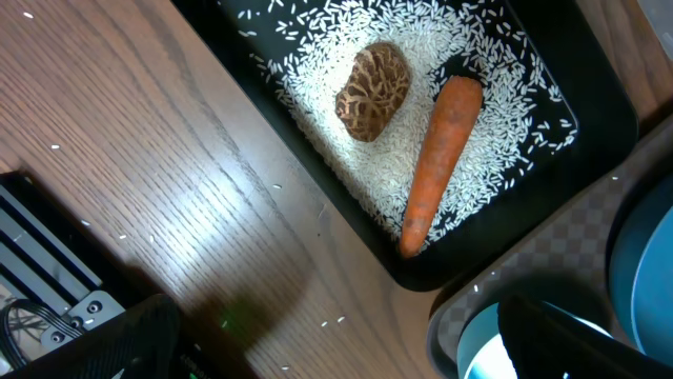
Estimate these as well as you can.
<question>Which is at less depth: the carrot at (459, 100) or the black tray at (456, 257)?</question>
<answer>carrot</answer>
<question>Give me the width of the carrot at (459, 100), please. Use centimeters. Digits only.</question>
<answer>2.4</answer>
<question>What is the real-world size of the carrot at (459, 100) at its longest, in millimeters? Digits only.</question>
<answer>130</answer>
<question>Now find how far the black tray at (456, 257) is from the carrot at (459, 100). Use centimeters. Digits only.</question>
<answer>11.2</answer>
